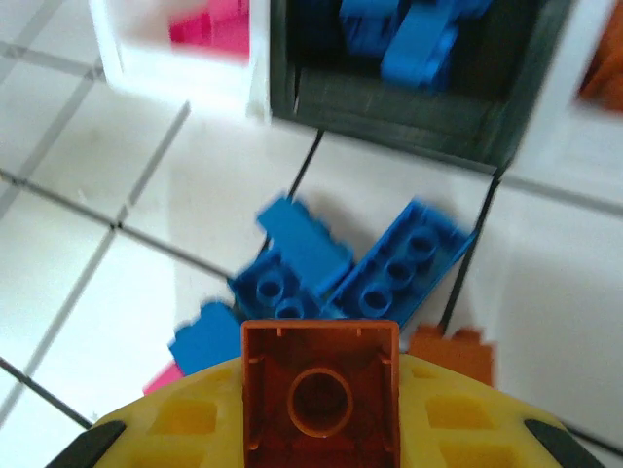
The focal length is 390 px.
Q: Which is nearer to the camera, would you say: the orange-brown brick at [321, 405] or the spot at [105, 192]?
A: The orange-brown brick at [321, 405].
Q: Between the spot at [66, 389] and the spot at [419, 255], which is at greater depth?
A: The spot at [66, 389] is further away.
Q: Can you see whether the spot at [449, 80] or the spot at [219, 156] is farther from the camera?
A: The farther one is the spot at [219, 156].
